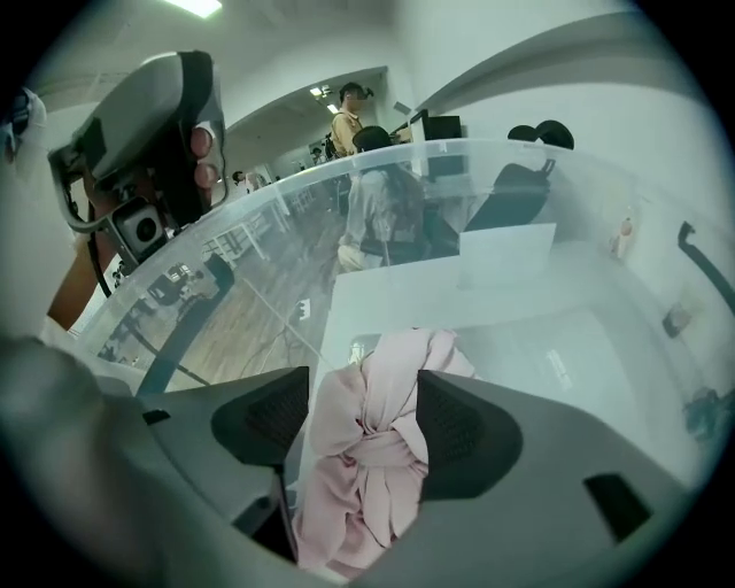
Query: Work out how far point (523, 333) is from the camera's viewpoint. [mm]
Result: 243 mm.
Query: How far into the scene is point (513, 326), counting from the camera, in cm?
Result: 25.5 cm.
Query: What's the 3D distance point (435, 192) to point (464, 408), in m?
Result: 0.238 m.
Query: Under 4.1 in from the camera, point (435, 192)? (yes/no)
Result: No.
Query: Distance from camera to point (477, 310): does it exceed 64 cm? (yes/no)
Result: No.
